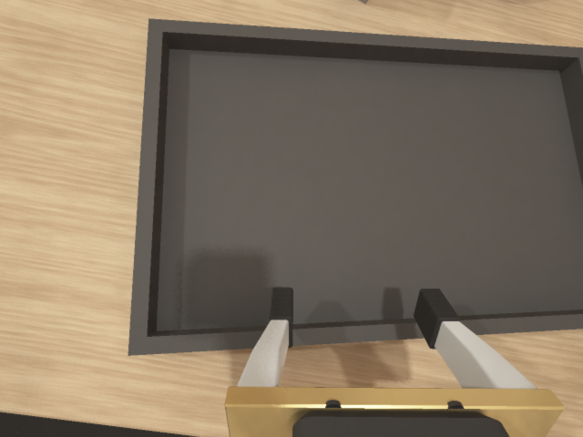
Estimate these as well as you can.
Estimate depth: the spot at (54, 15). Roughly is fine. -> About 17 centimeters.
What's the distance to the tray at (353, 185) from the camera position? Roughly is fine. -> About 17 centimeters.
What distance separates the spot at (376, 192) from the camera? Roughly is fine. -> About 17 centimeters.
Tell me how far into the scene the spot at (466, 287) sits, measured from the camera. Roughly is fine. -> About 17 centimeters.
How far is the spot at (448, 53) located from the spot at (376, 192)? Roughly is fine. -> About 10 centimeters.
